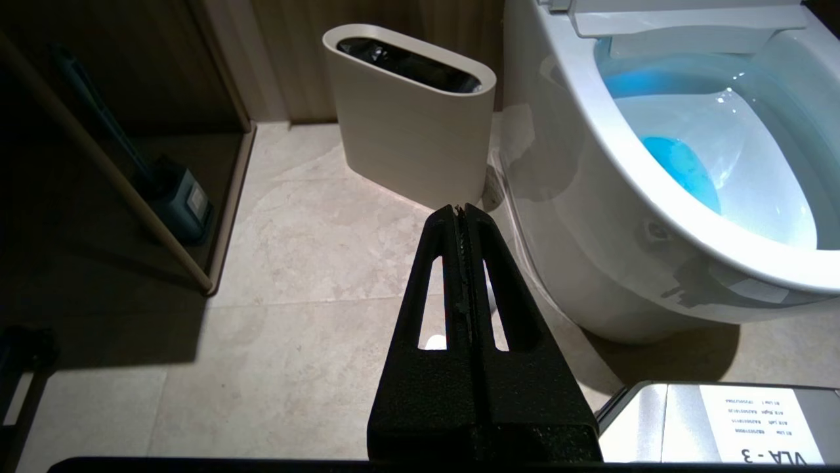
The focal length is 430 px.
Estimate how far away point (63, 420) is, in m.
0.70
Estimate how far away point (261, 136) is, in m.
1.06
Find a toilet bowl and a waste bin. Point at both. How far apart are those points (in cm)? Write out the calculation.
Toilet bowl: at (669, 152), depth ≈ 70.8 cm
Waste bin: at (412, 90), depth ≈ 68.9 cm
Offset in the image plane ≈ 44.1 cm
Depth offset = 70.8 - 68.9 = 1.9 cm
Straight-line distance = sqrt(offset in the image plane^2 + depth offset^2) = sqrt(44.1^2 + 1.9^2) = 44.1 cm
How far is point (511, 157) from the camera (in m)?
0.86
